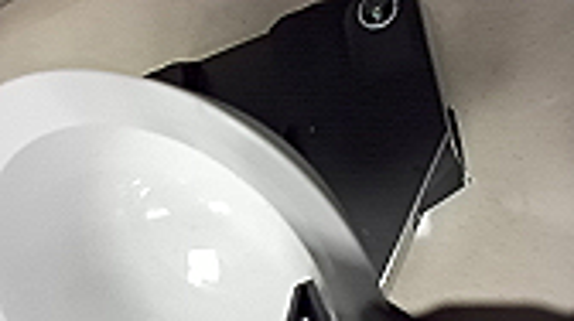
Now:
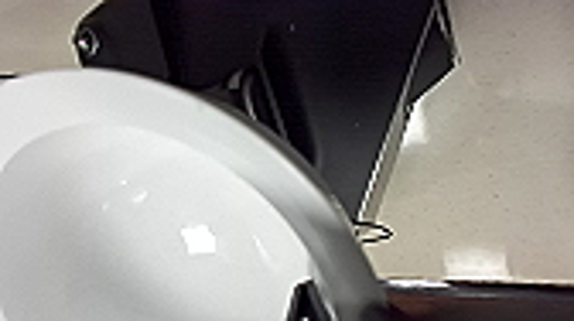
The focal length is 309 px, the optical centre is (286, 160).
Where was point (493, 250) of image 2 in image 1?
out of view
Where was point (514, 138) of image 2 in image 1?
[525, 259]
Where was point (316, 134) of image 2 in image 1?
hidden
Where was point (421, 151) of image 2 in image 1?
[428, 259]
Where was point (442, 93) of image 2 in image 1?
[450, 203]
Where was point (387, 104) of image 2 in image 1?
[398, 216]
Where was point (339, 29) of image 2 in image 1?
[356, 138]
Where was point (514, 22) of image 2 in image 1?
[520, 146]
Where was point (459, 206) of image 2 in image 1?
out of view
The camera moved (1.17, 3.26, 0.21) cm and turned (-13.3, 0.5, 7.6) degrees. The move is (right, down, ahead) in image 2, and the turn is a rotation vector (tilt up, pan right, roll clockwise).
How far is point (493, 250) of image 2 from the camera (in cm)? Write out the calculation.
Same point in image 1: out of view, so can't triangulate
Depth by eye ≈ 70.2 cm
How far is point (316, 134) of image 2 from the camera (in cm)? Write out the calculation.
Same point in image 1: hidden, so can't triangulate
Depth by eye ≈ 43.7 cm
